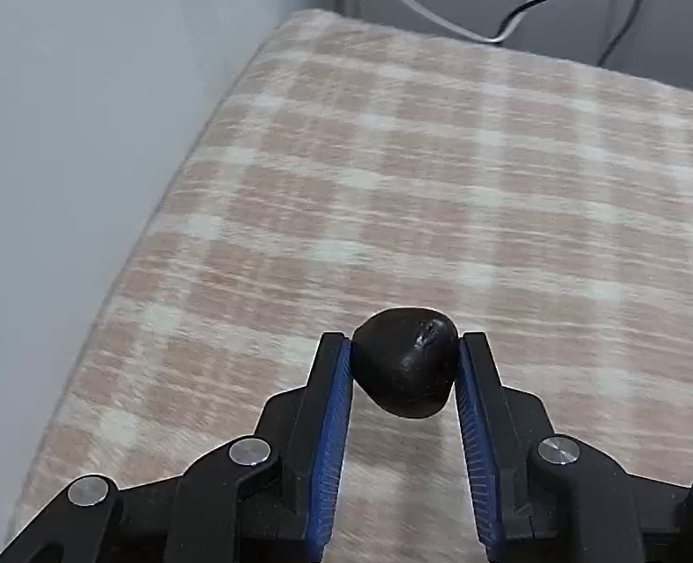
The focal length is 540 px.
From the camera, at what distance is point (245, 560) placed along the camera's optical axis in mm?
71

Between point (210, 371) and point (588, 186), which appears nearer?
point (210, 371)

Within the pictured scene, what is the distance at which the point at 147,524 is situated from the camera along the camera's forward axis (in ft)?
0.243

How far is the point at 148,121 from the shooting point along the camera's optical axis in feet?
0.596

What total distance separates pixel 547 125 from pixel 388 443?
6.57 inches

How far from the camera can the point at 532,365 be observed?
0.163 metres

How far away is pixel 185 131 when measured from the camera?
21.2 cm

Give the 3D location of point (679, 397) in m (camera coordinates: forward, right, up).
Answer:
(0.154, 0.109, -0.043)

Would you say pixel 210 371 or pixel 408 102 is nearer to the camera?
pixel 210 371

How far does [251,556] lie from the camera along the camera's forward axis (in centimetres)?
7.4

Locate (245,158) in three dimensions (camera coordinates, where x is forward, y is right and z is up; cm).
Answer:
(21.5, -4.2, 4.9)

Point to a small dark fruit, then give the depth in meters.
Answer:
[406, 363], 0.112 meters

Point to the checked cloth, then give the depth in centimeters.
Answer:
(501, 172), 21.4 centimeters

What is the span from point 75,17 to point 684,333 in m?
0.225

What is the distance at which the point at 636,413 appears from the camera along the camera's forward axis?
5.94 inches

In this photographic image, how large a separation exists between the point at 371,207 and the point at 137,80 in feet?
0.321

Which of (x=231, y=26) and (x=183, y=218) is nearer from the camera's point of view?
(x=183, y=218)

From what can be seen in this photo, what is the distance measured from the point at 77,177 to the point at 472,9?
1.224ft

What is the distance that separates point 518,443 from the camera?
84 mm
